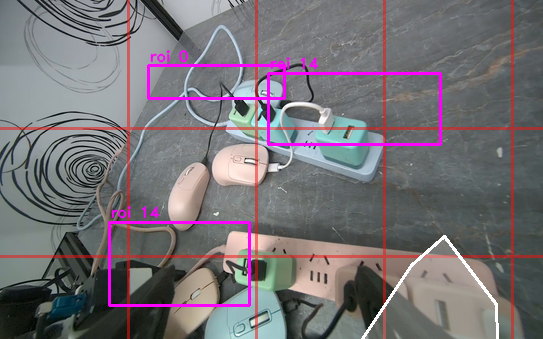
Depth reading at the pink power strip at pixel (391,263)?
about 152 mm
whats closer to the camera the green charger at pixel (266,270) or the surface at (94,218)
the green charger at pixel (266,270)
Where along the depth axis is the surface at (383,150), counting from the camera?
about 192 mm
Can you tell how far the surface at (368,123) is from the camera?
about 231 mm
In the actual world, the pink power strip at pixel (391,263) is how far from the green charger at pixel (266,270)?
about 100 mm
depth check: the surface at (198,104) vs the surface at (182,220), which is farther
the surface at (198,104)
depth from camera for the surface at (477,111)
about 182 mm
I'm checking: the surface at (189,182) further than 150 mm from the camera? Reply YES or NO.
YES
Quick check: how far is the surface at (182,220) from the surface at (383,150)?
about 291 mm
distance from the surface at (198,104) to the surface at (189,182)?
about 215 mm
